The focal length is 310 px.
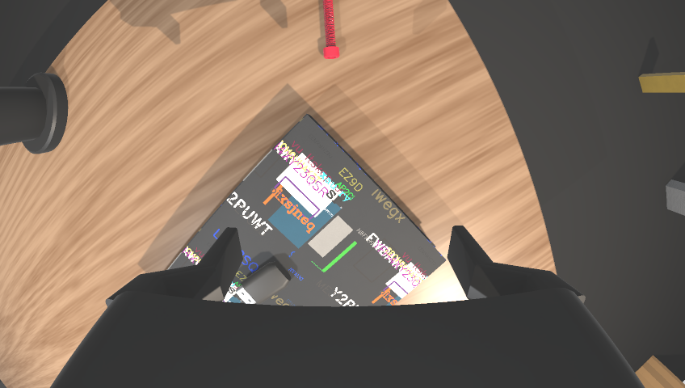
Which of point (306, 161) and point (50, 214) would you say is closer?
point (306, 161)

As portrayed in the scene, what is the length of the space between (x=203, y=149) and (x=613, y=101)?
1.45 meters

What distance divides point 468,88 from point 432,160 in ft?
0.23

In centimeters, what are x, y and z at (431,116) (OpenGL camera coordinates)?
(7.2, 6.2, -23.7)

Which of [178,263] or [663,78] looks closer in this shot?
[178,263]

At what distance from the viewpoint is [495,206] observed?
0.26 metres

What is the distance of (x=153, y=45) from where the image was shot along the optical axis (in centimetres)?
21.6

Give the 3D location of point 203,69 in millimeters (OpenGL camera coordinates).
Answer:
(-116, 103, -224)

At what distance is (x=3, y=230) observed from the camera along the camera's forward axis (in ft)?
0.83

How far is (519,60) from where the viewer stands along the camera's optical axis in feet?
2.83

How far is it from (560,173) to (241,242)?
1.16 meters

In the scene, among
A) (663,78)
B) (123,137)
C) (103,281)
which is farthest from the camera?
(663,78)

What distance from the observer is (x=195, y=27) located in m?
0.21

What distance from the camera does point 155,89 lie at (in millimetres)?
225

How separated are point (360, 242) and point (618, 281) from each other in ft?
5.59

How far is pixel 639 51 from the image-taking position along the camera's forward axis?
2.726ft

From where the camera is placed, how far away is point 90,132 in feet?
0.76

